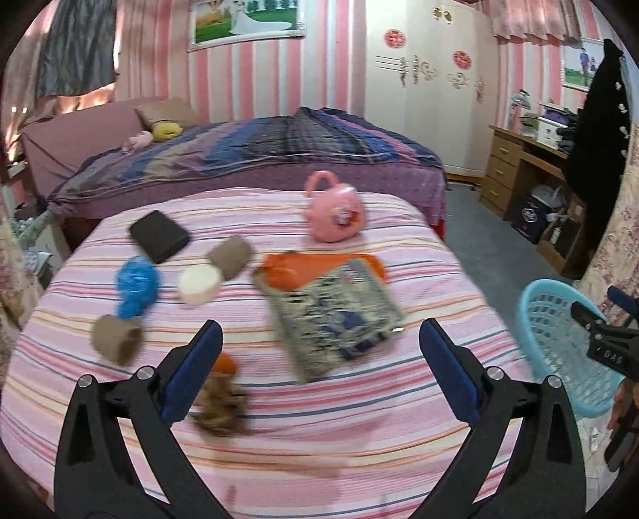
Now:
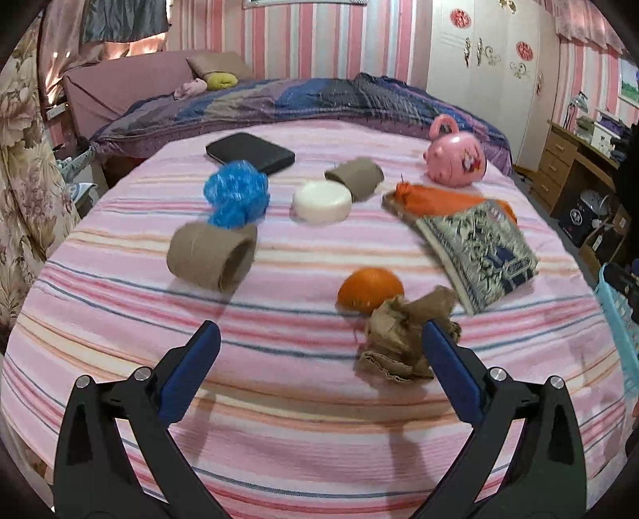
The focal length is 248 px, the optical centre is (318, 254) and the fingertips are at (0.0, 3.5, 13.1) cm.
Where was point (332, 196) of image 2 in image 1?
[203, 281]
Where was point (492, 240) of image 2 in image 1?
[337, 308]
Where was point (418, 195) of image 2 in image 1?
[279, 267]
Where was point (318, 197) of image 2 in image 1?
[190, 285]
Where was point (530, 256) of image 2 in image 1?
[391, 314]
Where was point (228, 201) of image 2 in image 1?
[127, 295]
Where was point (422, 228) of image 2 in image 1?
[269, 304]
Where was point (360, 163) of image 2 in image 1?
[230, 244]
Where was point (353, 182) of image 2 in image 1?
[224, 263]
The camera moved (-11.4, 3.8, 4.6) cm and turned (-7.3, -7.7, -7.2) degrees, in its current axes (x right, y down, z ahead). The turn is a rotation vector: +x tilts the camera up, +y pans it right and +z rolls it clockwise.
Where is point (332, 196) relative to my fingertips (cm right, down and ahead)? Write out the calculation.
Same point in image 1: (203, 281)
Lens distortion: too large to triangulate
Depth ≈ 23.9 cm
Right of the camera = (x - centre x) · depth / focal length = (332 - 318) · 23.9 / 248 = 1.3 cm
Down from the camera = (y - centre y) · depth / focal length = (196 - 254) · 23.9 / 248 = -5.6 cm
From the fingertips = (right, down, depth) - fingertips = (1.3, -5.6, 23.9) - (0.0, 3.5, 13.1) = (1.3, -9.1, 10.8) cm
Would the fingertips close on that exact spot? no
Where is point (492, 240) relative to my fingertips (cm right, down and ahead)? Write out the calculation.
Same point in image 1: (337, 308)
Lens distortion: too large to triangulate
Depth ≈ 18.4 cm
Right of the camera ≈ 15.7 cm
Down from the camera ≈ -1.2 cm
From the fingertips = (right, down, depth) - fingertips = (15.7, -1.2, 18.4) - (0.0, 3.5, 13.1) = (15.7, -4.7, 5.3) cm
Would the fingertips close on that exact spot? no
